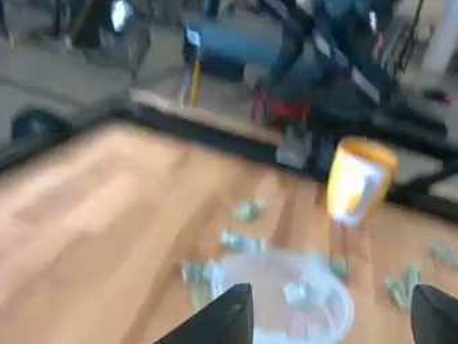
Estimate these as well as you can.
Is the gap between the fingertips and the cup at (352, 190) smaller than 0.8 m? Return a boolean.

True

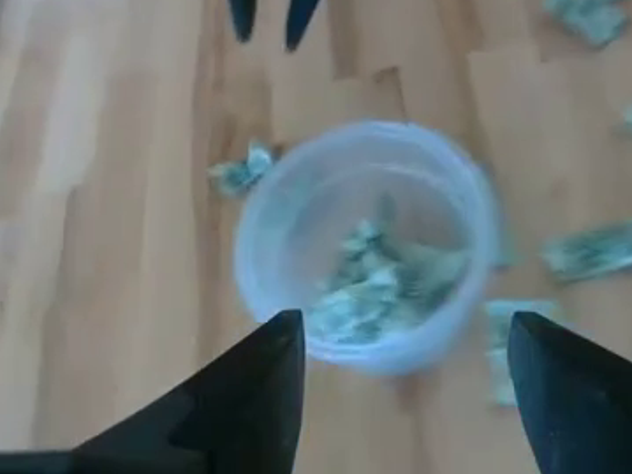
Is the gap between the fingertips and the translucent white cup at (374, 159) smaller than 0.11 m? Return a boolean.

False

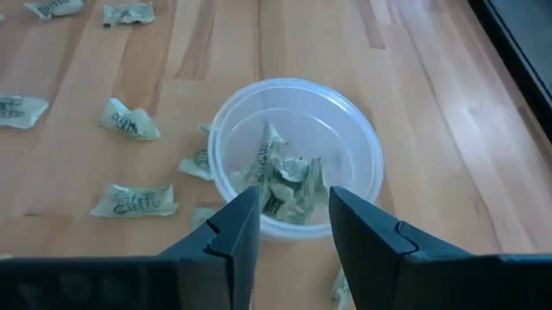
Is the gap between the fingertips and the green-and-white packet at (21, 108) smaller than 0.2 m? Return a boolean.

False

